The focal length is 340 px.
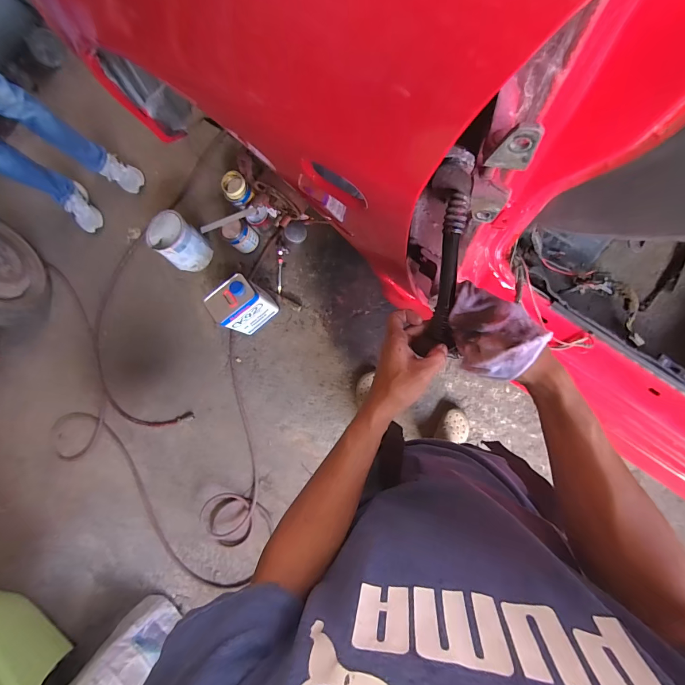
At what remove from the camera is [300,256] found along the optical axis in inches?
55.52

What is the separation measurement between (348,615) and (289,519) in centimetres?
13.7

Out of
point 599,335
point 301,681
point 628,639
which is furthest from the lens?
point 599,335

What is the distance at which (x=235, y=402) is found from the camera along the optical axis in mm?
1443

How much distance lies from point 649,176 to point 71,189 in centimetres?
215.3

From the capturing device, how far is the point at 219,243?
4.962ft

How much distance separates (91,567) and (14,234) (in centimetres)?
152.0

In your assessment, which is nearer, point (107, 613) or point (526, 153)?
point (526, 153)

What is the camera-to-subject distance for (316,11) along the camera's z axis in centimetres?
113.6

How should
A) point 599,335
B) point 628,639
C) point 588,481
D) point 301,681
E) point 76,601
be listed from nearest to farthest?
point 301,681, point 628,639, point 588,481, point 599,335, point 76,601

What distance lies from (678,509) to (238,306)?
5.221ft

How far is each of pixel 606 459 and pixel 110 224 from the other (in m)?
2.09

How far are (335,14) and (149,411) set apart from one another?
1.63 m

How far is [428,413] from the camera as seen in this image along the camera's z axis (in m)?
1.28

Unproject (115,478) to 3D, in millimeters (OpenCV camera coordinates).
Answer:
(-1032, 619, 1540)

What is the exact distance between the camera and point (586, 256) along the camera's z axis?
0.75 meters

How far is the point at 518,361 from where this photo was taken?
1.064 feet

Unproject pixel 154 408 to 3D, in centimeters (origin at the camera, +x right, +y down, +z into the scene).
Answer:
(-79.5, 28.0, 142.9)

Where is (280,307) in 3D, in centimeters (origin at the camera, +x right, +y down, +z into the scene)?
(-25.5, -14.4, 139.8)

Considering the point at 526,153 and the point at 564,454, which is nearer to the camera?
the point at 526,153

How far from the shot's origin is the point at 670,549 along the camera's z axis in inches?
10.30

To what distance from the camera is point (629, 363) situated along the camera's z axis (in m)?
0.59

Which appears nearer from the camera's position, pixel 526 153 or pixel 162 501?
pixel 526 153
